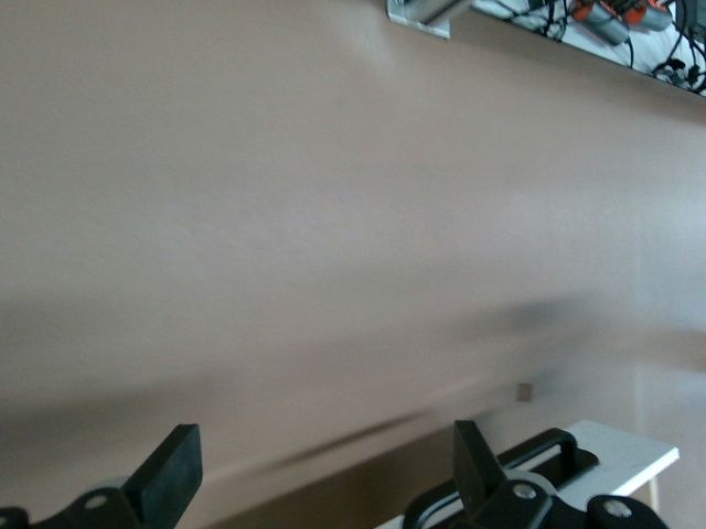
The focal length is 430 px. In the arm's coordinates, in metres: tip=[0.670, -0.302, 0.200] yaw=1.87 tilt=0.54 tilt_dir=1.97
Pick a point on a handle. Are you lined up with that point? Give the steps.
Handle: pixel (541, 456)
Where the gripper would land: (212, 341)
Gap right in the picture ≈ 0.232 m
Gap up in the picture ≈ -0.103 m
Picture right, in the arm's axes = (cos(yaw), sin(yaw)) = (cos(1.87), sin(1.87)) = (-0.295, 0.956)
Picture up, in the arm's axes = (-sin(yaw), cos(yaw)) = (-0.956, -0.295)
Move = gap right * picture right + gap up * picture up = 0.232 * (-0.295, 0.956) + (-0.103) * (-0.956, -0.295) = (0.030, 0.252) m
Target = tip + move = (0.670, -0.302) + (0.030, 0.252) = (0.700, -0.050) m
Length of the move = sqrt(0.030^2 + 0.252^2) = 0.254 m
Lined up (within 0.02 m)? 0.254 >= 0.02, so no
